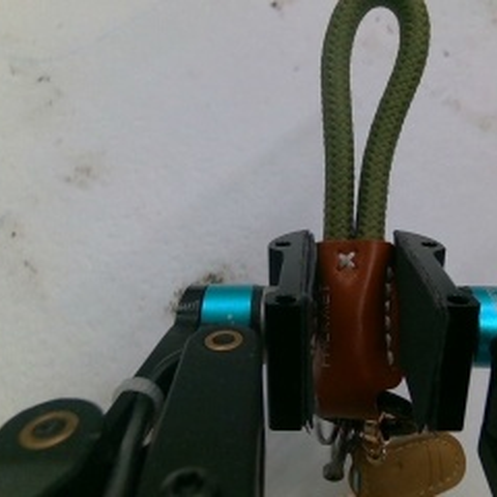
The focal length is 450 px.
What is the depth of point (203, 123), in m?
0.194
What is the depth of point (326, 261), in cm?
10.1
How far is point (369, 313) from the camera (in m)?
0.096
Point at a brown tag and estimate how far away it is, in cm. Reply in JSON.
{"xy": [355, 334], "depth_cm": 9.5}
